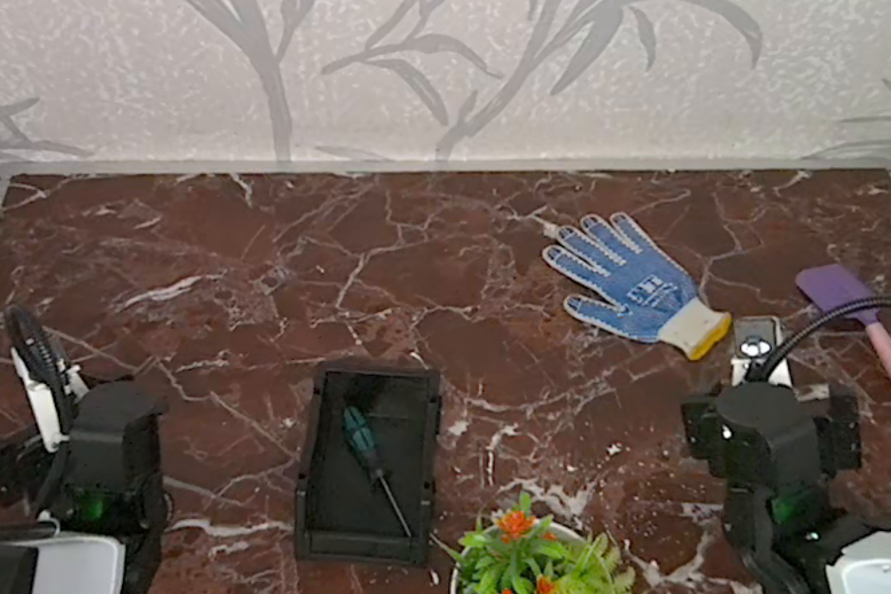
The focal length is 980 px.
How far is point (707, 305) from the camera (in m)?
1.10
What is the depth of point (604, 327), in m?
1.09
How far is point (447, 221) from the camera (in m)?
1.19
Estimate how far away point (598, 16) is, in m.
1.12
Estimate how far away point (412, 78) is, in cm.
118.5
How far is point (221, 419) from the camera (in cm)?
101.3
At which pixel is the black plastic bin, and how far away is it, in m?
(367, 484), 0.960 m
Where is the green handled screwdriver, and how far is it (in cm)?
(355, 426), 97.8 cm
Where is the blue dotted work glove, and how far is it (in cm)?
(644, 299), 110.7 cm
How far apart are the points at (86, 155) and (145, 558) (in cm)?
68.8
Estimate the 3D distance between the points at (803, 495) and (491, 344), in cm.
42.2
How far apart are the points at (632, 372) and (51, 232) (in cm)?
69.0
